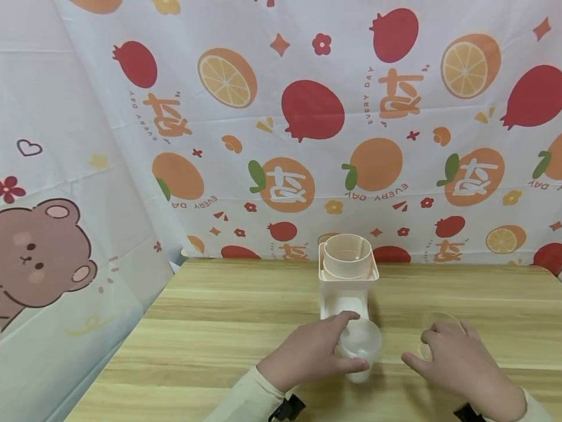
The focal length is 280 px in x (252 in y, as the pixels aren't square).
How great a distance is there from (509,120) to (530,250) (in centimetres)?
41.9

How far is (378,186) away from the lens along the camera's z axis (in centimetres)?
58.3

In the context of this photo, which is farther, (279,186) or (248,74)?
(279,186)

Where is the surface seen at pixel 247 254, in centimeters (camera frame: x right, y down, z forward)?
(-9.2, 13.7, 80.2)

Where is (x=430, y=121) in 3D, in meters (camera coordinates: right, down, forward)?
(0.280, -0.187, 0.482)

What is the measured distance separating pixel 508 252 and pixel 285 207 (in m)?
0.614

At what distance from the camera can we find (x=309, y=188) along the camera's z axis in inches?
24.17

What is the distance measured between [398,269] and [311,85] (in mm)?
553

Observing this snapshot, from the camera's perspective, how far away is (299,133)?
0.535 m

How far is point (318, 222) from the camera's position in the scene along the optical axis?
677 mm

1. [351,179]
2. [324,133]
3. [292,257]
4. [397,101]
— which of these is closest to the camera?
[397,101]

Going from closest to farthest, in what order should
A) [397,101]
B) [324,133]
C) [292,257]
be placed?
[397,101], [324,133], [292,257]

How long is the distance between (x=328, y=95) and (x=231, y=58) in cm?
17.3

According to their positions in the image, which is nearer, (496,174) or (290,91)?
(290,91)

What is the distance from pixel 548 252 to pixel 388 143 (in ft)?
1.884

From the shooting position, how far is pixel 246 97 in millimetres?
515

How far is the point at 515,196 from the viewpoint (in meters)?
0.570

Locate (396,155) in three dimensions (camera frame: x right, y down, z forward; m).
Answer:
(0.234, -0.125, 0.532)

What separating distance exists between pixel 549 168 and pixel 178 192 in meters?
0.839

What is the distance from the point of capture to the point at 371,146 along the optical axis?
0.528m

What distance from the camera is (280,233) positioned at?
721mm

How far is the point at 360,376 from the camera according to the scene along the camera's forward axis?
48.5 centimetres

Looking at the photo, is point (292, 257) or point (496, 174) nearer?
point (496, 174)
